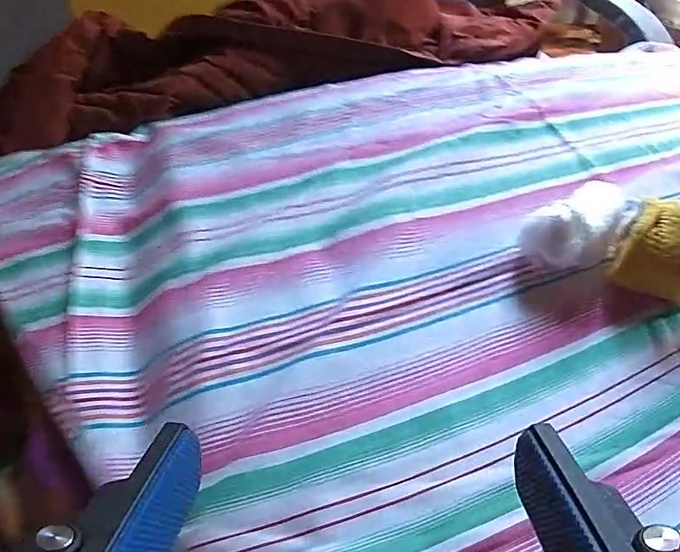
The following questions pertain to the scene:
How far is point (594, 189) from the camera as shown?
275 millimetres

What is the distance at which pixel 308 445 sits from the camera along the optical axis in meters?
0.22

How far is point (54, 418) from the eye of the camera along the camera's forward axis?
17.3 centimetres

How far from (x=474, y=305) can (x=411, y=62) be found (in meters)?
0.30

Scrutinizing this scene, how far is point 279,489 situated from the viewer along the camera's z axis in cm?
20.7

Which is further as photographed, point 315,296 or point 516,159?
point 516,159

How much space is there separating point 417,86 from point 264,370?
0.28m

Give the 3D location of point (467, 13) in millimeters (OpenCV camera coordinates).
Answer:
(161, -339, 613)

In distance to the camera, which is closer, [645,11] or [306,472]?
[306,472]

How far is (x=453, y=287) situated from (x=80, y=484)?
0.20 meters

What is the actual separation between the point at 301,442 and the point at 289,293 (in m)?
0.08

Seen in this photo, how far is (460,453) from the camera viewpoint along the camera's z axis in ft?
0.70

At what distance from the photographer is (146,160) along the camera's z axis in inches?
14.77

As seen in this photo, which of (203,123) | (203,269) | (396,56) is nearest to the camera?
(203,269)

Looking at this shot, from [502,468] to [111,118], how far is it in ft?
1.46

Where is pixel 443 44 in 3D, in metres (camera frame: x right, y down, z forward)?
(0.107, -0.244, 0.515)

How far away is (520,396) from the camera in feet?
0.76

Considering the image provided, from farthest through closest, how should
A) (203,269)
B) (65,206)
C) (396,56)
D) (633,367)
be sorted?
(396,56), (65,206), (203,269), (633,367)

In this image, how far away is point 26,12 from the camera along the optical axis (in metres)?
0.69

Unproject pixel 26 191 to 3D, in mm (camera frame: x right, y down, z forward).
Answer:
(-241, -66, 356)

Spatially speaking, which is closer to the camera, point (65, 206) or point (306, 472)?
point (306, 472)

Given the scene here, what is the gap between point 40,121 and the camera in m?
0.46

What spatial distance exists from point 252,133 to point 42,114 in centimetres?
25.2
